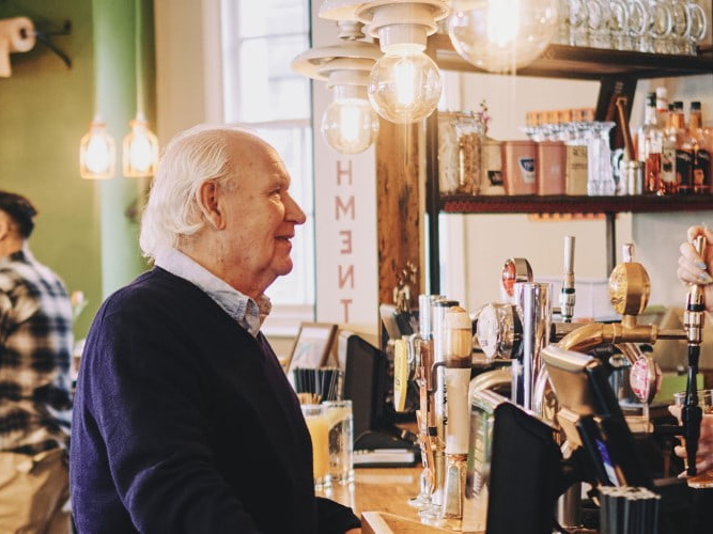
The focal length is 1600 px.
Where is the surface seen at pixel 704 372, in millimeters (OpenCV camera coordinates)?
(844, 258, 4084)

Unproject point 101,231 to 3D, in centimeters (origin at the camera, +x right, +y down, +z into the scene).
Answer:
(-117, -16, 725)

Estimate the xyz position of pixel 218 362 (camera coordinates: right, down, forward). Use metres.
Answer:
(-0.16, 0.11, 1.84)

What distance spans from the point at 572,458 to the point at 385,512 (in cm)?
87

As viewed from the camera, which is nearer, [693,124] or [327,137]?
[327,137]

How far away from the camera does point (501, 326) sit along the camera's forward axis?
222cm

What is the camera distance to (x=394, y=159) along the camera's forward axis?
3.58 m

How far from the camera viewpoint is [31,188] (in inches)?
293

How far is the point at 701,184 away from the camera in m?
4.29

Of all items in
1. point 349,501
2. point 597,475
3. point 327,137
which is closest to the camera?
point 597,475

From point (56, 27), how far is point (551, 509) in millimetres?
5960

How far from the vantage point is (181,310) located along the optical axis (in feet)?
6.05

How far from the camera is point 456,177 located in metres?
3.70

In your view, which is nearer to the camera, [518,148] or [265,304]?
[265,304]

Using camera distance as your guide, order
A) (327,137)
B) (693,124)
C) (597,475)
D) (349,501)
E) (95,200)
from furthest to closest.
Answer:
(95,200), (693,124), (327,137), (349,501), (597,475)

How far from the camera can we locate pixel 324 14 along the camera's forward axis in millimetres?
2844

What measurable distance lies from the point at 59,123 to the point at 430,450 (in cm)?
512

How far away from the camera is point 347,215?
6249mm

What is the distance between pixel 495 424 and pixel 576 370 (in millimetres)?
126

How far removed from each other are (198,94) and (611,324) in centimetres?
567

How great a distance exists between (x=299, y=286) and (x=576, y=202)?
156 inches

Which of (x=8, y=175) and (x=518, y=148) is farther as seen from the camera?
(x=8, y=175)

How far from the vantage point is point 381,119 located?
11.8 ft
